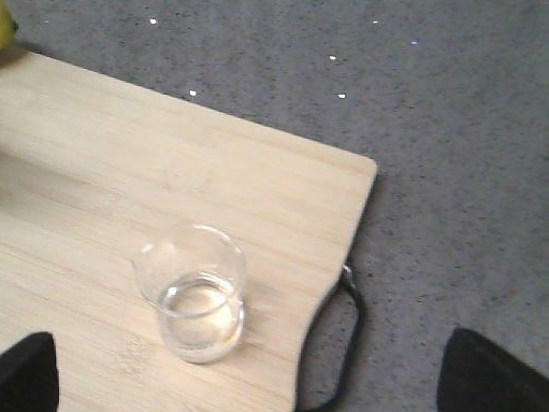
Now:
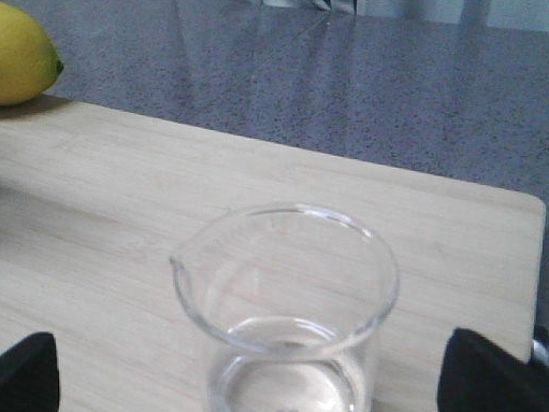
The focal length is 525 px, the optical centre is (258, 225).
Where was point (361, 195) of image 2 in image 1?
[258, 158]
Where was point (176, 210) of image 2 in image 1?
[128, 172]
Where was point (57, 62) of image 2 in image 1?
[12, 24]
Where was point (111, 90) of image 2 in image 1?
[56, 25]
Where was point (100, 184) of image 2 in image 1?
[69, 147]
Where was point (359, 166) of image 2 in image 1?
[260, 130]
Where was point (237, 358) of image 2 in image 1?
[173, 296]
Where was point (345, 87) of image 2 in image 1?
[261, 26]
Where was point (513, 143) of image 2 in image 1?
[379, 95]
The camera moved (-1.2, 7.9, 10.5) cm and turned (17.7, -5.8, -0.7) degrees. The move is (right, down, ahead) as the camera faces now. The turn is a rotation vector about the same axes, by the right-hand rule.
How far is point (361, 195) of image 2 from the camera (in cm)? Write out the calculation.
Match in image 1: (258, 158)
Lens distortion: small
With the camera's turn undone = (258, 158) rotated by (-17.7, 5.8, 0.7) degrees = (312, 322)
Disparity in y = 322 - 195 = 127 px
Pixels from centre = 322 - 225 = 97 px
Depth = (focal length * move down - pixels from centre * move ahead) / disparity = (525 * 7.9 - 97 * 10.5) / 127 = (4147.5 - 1018.5) / 127 = 3129 / 127 = 24.6 cm
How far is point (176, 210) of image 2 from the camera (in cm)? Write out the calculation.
Match in image 1: (128, 172)
Lens distortion: small
With the camera's turn undone = (128, 172) rotated by (-17.7, 5.8, 0.7) degrees = (182, 334)
Disparity in y = 334 - 210 = 124 px
Pixels from centre = 334 - 225 = 109 px
Depth = (focal length * move down - pixels from centre * move ahead) / disparity = (525 * 7.9 - 109 * 10.5) / 124 = (4147.5 - 1144.5) / 124 = 3003 / 124 = 24.2 cm
